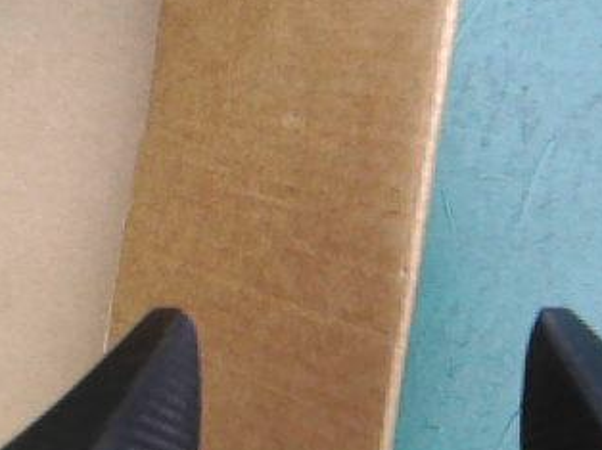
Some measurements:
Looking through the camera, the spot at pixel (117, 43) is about 28cm away.
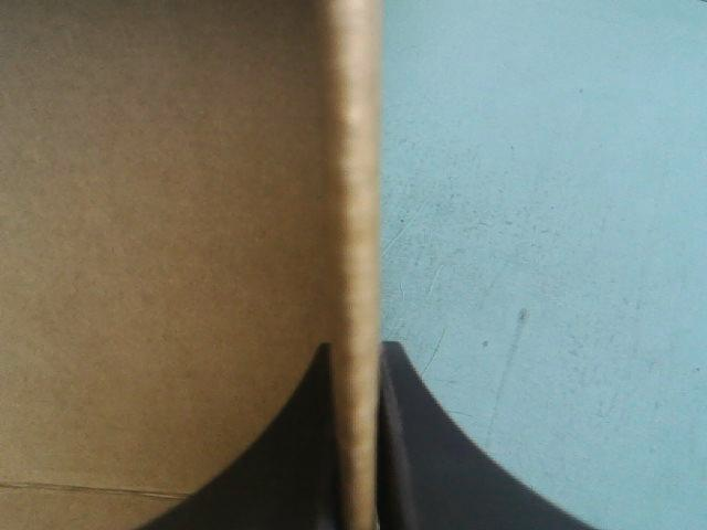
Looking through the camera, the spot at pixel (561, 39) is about 51cm away.
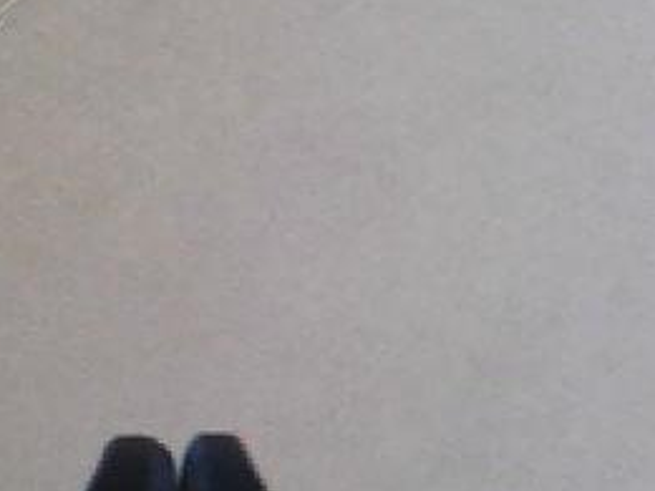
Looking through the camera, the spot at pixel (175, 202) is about 33cm away.
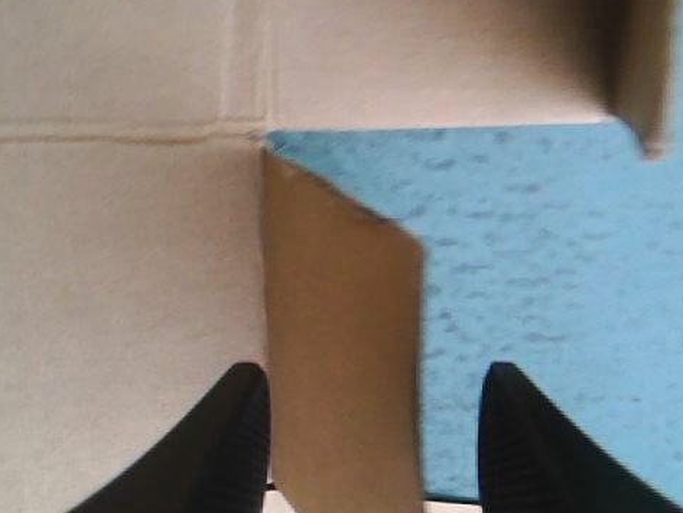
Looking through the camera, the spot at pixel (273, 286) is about 20cm away.
